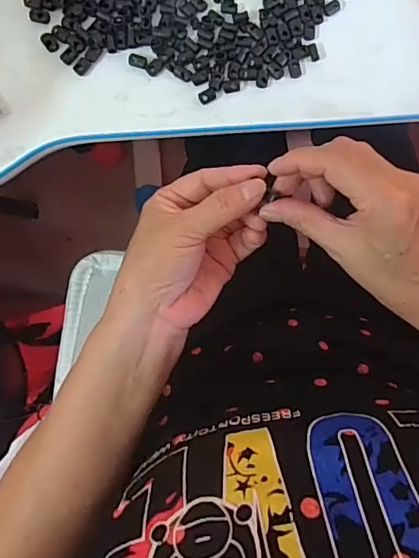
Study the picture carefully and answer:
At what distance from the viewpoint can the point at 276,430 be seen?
28.4cm

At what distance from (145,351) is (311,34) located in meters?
0.305

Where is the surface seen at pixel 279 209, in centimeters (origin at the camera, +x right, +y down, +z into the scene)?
(4.4, -4.3, 28.7)

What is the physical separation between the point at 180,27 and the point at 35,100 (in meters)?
0.142

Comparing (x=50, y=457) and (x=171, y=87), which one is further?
(x=171, y=87)

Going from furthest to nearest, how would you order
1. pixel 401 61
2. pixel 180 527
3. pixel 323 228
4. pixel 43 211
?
pixel 43 211 > pixel 401 61 > pixel 323 228 > pixel 180 527

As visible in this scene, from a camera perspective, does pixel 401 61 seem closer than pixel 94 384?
No

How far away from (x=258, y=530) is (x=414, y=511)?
0.074 meters

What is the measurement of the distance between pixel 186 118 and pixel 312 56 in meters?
0.126

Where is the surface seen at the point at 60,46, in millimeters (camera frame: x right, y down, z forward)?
(-129, -205, 423)

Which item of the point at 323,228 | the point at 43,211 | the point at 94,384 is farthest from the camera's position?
the point at 43,211

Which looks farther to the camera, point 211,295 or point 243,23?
point 243,23

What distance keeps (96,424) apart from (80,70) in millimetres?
292

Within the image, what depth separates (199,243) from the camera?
0.298 m

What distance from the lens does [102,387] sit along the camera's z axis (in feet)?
1.060

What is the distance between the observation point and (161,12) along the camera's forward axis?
0.410 meters

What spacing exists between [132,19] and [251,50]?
108 mm

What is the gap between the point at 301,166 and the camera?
0.263m

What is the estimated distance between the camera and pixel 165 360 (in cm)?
33.1

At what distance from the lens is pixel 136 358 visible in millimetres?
318

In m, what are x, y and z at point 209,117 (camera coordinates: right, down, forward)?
(0.001, -0.144, 0.414)

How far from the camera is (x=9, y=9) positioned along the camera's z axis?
0.427m

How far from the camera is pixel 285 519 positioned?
0.245m
